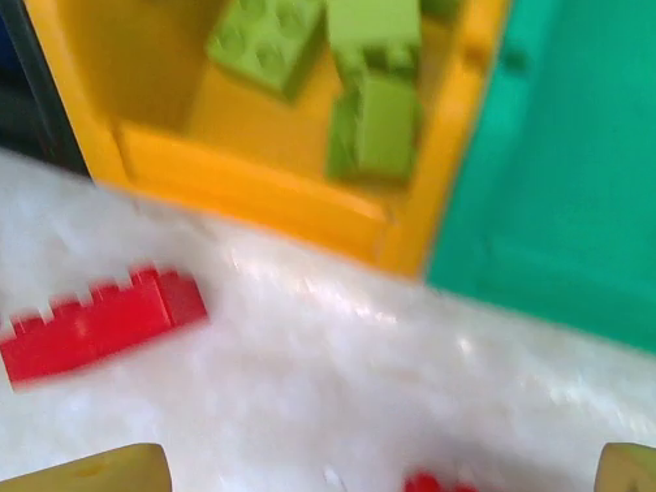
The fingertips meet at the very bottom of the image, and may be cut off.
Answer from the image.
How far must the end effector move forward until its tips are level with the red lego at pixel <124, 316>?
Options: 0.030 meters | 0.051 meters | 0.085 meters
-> 0.085 meters
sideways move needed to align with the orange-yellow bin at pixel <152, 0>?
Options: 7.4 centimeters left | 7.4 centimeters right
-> 7.4 centimeters left
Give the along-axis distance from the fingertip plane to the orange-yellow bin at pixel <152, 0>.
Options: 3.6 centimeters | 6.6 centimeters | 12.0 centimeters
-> 12.0 centimeters
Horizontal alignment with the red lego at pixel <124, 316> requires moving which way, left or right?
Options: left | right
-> left
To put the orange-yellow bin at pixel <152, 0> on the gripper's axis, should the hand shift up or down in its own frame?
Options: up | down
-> up
